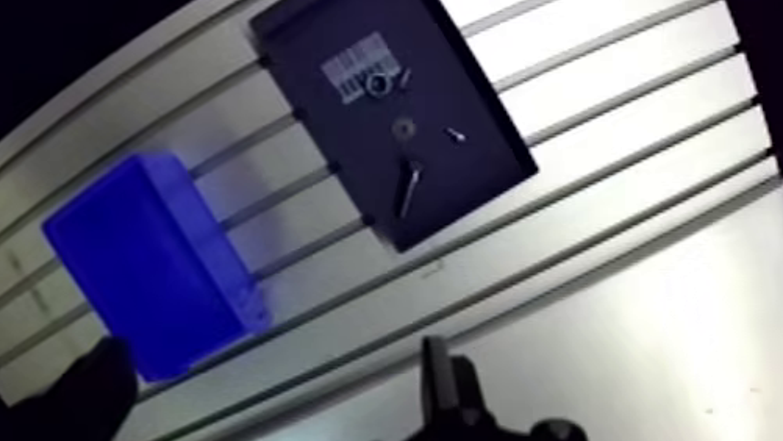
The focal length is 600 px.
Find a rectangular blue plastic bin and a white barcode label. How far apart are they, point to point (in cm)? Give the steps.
Rectangular blue plastic bin: at (138, 238), depth ≈ 47.8 cm
White barcode label: at (368, 58), depth ≈ 42.9 cm
Gap across the image ≈ 23.5 cm
Depth gap = 47.8 − 42.9 = 4.9 cm
Straight-line distance = √(gap across the image² + depth gap²) = √(23.5² + 4.9²) = 24.0 cm
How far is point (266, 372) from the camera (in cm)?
52.3
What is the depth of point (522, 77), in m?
0.446
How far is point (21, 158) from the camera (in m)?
0.461
